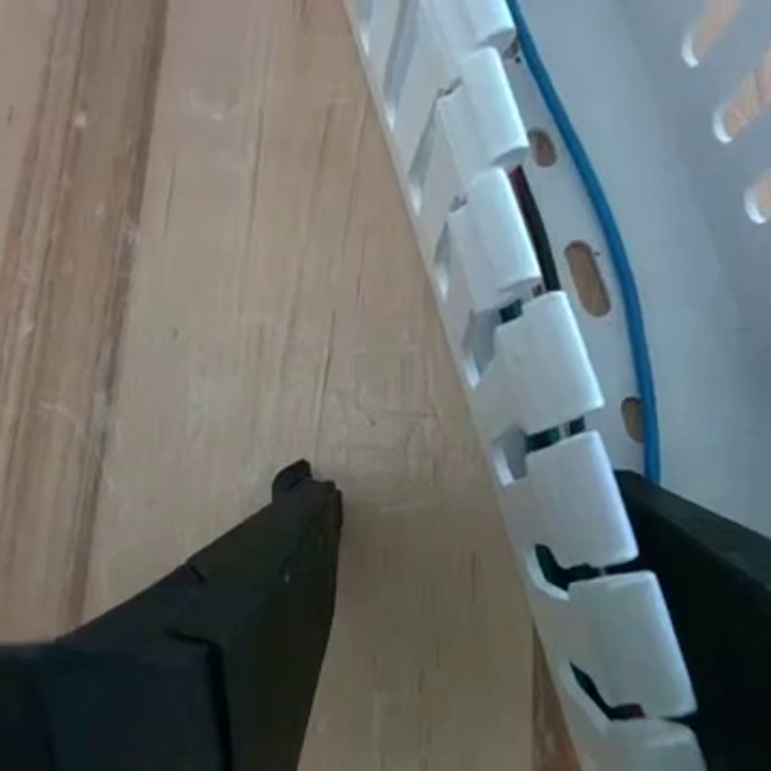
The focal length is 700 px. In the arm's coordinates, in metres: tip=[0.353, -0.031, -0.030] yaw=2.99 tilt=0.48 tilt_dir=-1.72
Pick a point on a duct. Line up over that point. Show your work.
Duct: pixel (555, 463)
Where the gripper would land: (482, 512)
Error right in the picture ≈ 0.006 m
Error up in the picture ≈ 0.007 m
Picture right, in the arm's axes = (cos(yaw), sin(yaw)) = (cos(2.99), sin(2.99)) = (-0.989, 0.151)
Picture up, in the arm's axes = (-sin(yaw), cos(yaw)) = (-0.151, -0.989)
Move = error right · picture right + error up · picture up = 0.006 · (-0.989, 0.151) + 0.007 · (-0.151, -0.989) = (-0.007, -0.006) m
Goal = tip + move = (0.353, -0.031) + (-0.007, -0.006) = (0.346, -0.037) m
Length of the move = √((-0.007)² + (-0.006)²) = 0.009 m
Lined up before the move (within 0.02 m)? 0.009 < 0.02, so yes
